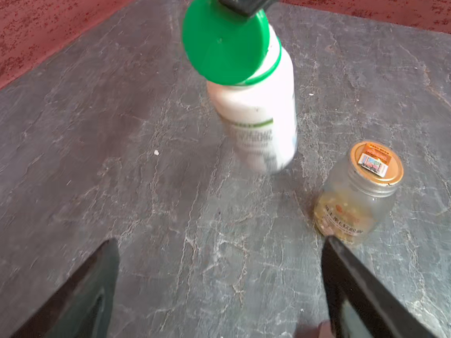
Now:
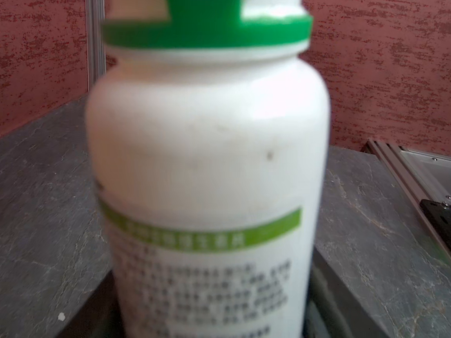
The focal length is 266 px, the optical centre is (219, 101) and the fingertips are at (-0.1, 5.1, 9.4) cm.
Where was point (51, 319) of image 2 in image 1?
[150, 152]
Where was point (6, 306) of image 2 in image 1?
[119, 142]
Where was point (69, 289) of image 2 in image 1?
[159, 136]
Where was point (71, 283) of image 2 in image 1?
[161, 133]
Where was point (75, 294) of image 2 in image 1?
[164, 140]
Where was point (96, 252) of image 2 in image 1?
[177, 114]
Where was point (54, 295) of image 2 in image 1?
[150, 139]
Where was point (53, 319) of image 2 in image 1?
[151, 153]
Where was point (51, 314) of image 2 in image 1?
[149, 150]
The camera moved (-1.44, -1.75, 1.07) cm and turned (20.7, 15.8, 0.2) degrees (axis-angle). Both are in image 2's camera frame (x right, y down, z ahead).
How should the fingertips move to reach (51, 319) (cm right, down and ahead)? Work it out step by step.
Match in image 1: (150, 152)
Lens distortion: small, but non-square pixels can throw off triangulation
Depth: about 23.5 cm
Right of the camera: about -14.9 cm
Down from the camera: about 18.1 cm
Offset = (right, down, depth) - fingertips = (-14.9, 18.1, 23.5) - (-0.1, 5.1, 9.4) = (-14.8, 13.0, 14.1) cm
Between the fingers? no
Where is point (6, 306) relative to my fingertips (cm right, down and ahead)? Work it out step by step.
Match in image 1: (119, 142)
Lens distortion: small, but non-square pixels can throw off triangulation
Depth: about 23.9 cm
Right of the camera: about -19.3 cm
Down from the camera: about 17.4 cm
Offset = (right, down, depth) - fingertips = (-19.3, 17.4, 23.9) - (-0.1, 5.1, 9.4) = (-19.2, 12.3, 14.5) cm
Between the fingers? no
